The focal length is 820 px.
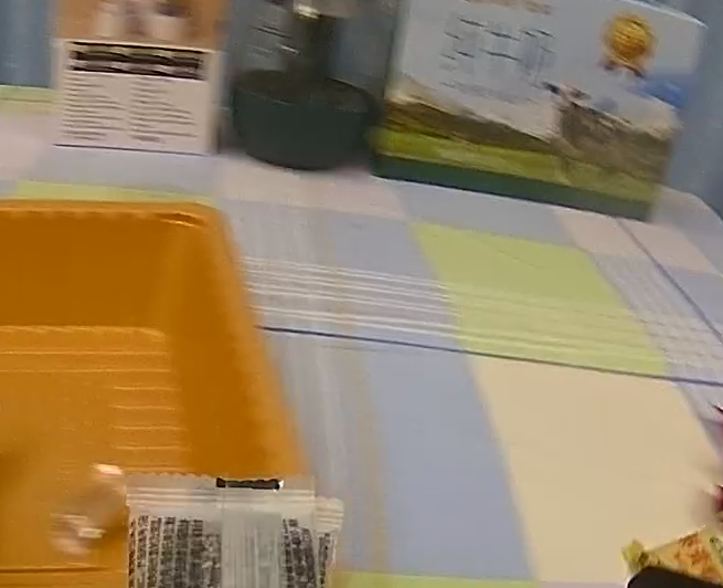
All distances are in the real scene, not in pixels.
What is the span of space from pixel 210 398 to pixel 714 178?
0.785 meters

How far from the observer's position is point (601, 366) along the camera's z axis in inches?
19.82

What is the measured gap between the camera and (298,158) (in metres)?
0.678

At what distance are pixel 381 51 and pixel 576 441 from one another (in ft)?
1.244

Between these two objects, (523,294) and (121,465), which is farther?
(523,294)

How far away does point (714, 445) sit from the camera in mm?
458

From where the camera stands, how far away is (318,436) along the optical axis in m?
0.389

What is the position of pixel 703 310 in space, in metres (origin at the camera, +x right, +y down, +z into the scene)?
(0.272, 0.004, 0.618)

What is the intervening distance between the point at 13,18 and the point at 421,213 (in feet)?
2.245

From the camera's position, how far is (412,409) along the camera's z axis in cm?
42.4

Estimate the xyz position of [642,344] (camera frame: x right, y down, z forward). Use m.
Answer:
(0.194, 0.029, 0.544)

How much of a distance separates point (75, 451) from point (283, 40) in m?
0.414

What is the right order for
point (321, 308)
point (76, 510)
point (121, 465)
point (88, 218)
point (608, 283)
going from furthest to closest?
point (608, 283), point (321, 308), point (88, 218), point (121, 465), point (76, 510)

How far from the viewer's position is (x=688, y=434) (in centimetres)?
46.0

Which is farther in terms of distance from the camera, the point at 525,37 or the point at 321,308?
the point at 525,37

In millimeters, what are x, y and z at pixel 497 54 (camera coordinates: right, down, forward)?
(117, -202, 671)

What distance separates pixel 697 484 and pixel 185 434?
0.274m

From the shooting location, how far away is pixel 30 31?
1006 millimetres

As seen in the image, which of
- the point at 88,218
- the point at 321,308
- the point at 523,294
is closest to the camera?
the point at 88,218

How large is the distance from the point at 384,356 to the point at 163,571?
32.4 centimetres

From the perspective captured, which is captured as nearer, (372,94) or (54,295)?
(54,295)

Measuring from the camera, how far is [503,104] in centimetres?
69.1

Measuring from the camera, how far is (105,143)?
0.657 meters
